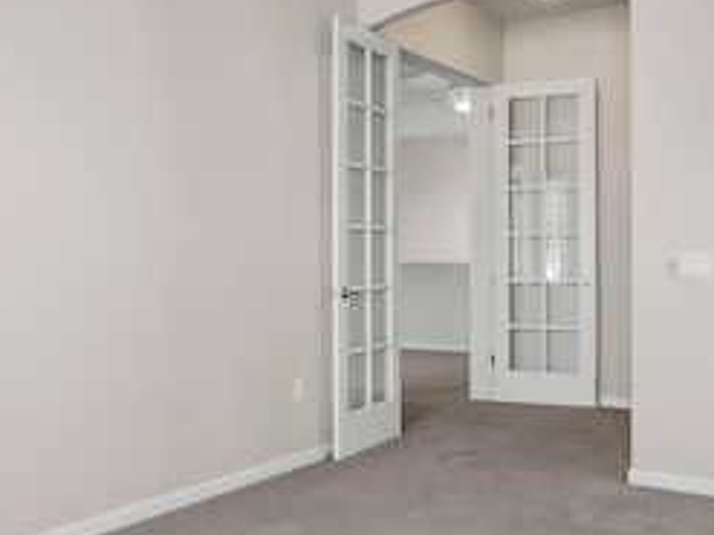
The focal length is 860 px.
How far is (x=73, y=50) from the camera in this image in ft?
11.1

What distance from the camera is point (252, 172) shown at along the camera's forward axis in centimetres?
427

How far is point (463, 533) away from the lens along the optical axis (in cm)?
339

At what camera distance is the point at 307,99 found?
4.65 meters

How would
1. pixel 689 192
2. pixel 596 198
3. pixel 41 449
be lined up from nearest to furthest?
1. pixel 41 449
2. pixel 689 192
3. pixel 596 198

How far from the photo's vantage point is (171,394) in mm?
3783

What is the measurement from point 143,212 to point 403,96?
5110mm

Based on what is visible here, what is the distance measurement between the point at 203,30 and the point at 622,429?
352cm

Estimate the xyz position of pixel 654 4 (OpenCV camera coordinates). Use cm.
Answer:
(142, -125, 406)

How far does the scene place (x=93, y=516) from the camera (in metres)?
3.42

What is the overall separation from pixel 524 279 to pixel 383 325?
73.7 inches

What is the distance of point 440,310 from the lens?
9904 mm

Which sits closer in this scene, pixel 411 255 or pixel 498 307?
pixel 498 307

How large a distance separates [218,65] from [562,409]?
3.67 metres

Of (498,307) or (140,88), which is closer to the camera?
(140,88)

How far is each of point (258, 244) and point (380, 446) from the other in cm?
148

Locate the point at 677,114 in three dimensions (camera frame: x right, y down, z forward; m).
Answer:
(1.52, -0.72, 4.01)

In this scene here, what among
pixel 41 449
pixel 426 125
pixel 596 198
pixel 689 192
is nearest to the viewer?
pixel 41 449

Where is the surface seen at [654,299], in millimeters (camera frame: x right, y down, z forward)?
(1440, 155, 4085)

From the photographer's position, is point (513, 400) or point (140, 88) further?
point (513, 400)

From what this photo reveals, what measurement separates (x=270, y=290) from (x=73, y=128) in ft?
4.48

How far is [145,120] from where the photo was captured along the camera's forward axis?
3682mm

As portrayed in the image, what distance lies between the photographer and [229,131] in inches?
162
